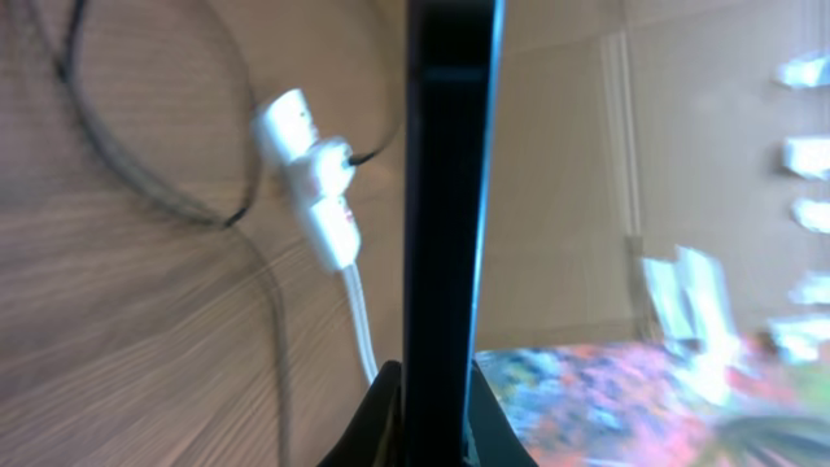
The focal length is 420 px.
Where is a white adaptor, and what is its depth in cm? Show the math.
Position in the image: (309, 157)
Endpoints: (292, 193), (348, 162)
Span in the image = sqrt((348 - 292)**2 + (193 - 162)**2) = 64 px
True span ~ 6.6 cm
Distance = focal length * true span / span in the image = 420 * 6.6 / 64 = 43.3 cm
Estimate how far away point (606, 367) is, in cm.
88.0
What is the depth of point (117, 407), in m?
0.231
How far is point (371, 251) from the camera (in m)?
0.652
